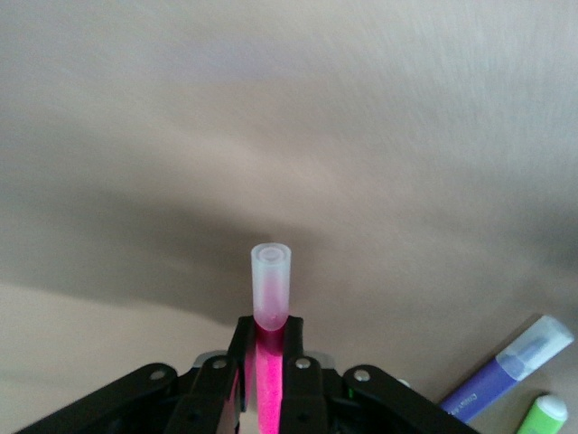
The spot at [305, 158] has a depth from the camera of 13 cm.
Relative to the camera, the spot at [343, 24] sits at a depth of 10 cm.
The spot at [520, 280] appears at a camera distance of 16 cm.
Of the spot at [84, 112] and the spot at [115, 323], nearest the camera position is the spot at [84, 112].
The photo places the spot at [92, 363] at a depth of 18 cm.
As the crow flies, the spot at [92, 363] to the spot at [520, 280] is 22 cm.
